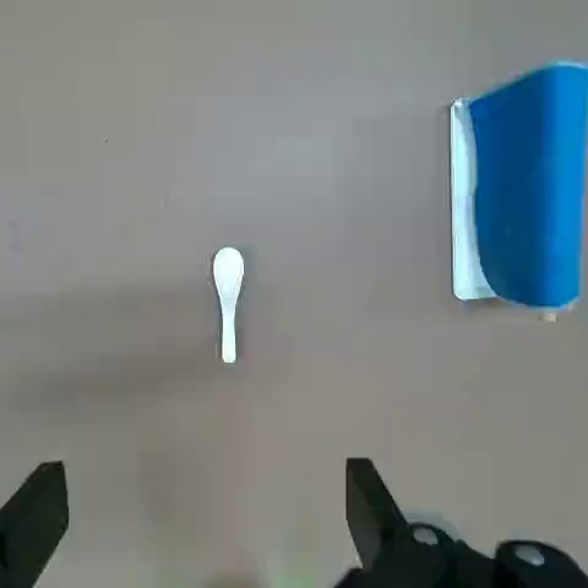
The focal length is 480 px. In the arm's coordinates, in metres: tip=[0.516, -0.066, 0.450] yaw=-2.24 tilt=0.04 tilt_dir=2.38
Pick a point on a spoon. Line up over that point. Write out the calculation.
Spoon: pixel (228, 304)
Where the gripper would land: (232, 285)
Offset right in the picture: about -0.005 m
Offset up in the picture: about -0.024 m
Picture right, in the arm's axes = (cos(yaw), sin(yaw)) = (cos(-2.24), sin(-2.24)) = (-0.620, -0.784)
Picture up, in the arm's axes = (-sin(yaw), cos(yaw)) = (0.784, -0.620)
Move = offset right * picture right + offset up * picture up = -0.005 * (-0.620, -0.784) + (-0.024) * (0.784, -0.620) = (-0.016, 0.019) m
Target = tip + move = (0.516, -0.066) + (-0.016, 0.019) = (0.500, -0.047) m
Distance to move = sqrt((-0.016)^2 + 0.019^2) = 0.025 m
Lined up to begin with (within 0.02 m)? 0.025 >= 0.02, so no
